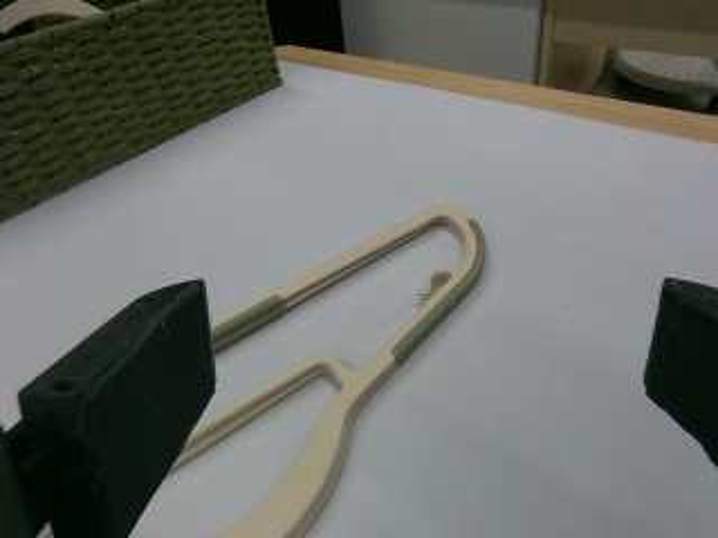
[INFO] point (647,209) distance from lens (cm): 31.0
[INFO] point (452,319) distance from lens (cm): 26.6
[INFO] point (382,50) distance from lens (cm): 174.1
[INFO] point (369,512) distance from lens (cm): 19.5
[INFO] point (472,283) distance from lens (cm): 27.9
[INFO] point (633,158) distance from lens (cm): 35.8
